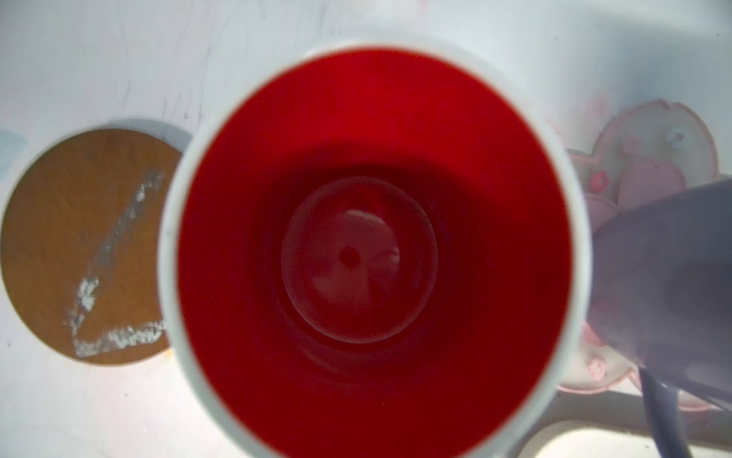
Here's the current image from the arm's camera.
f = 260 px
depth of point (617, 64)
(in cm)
14.2 cm

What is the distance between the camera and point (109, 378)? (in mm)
132 mm

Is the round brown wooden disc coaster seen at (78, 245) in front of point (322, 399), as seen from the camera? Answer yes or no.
no

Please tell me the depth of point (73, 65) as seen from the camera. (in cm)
13.4 cm

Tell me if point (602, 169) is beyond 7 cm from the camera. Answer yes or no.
yes

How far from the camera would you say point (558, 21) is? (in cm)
14.2 cm

